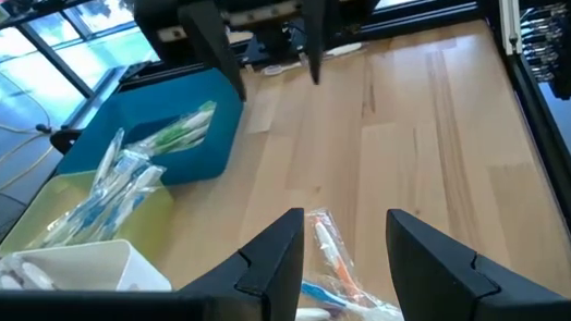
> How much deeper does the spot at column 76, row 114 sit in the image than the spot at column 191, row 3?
2550 mm
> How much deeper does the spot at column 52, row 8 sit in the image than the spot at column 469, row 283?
1955 mm
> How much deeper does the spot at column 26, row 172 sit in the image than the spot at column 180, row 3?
2204 mm
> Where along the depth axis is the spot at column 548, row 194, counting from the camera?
320 mm
